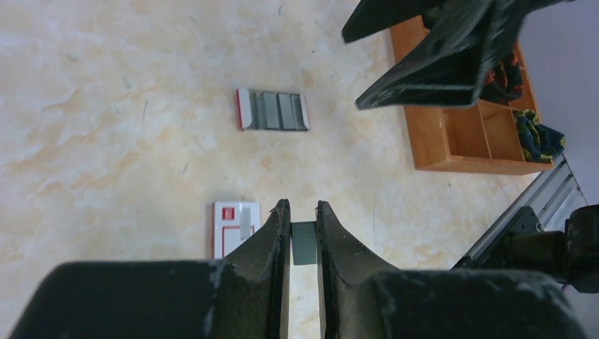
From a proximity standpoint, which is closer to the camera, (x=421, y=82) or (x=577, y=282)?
(x=421, y=82)

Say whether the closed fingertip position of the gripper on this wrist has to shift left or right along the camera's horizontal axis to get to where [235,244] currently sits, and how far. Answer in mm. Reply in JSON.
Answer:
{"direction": "left", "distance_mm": 55}

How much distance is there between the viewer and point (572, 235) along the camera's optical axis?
0.347m

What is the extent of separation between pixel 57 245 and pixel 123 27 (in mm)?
177

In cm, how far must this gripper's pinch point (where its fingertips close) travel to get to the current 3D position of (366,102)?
10.7

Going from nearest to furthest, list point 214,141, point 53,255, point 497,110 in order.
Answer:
point 53,255 → point 214,141 → point 497,110

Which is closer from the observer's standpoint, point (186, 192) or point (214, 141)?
point (186, 192)

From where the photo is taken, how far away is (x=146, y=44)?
25.6cm

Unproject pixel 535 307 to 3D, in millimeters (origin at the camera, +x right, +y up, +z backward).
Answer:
(24, -14, -31)

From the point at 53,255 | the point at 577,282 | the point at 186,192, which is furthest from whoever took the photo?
the point at 577,282

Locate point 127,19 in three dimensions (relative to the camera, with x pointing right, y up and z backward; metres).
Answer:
(-0.149, 0.126, -0.254)

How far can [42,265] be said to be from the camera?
191mm

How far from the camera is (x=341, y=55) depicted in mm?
369

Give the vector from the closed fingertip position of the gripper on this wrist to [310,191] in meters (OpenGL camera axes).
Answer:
(0.006, -0.003, -0.152)

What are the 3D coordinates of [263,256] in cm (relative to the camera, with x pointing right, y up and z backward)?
(-1.1, -2.3, -8.2)

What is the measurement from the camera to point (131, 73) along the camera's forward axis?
24.5 cm

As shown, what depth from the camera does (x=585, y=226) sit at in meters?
0.340

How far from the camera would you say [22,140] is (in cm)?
20.1

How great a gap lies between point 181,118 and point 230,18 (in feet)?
0.400

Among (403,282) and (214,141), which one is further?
(214,141)

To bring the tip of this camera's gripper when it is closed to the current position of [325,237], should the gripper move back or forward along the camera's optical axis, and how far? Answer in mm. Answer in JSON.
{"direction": "back", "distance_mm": 50}

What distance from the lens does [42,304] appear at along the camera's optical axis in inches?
1.22

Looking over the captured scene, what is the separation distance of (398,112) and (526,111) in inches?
8.43

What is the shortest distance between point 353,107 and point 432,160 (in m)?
0.113

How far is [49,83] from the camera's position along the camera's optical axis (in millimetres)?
216

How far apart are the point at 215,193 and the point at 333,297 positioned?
20.1cm

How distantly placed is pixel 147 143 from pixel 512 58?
48.7cm
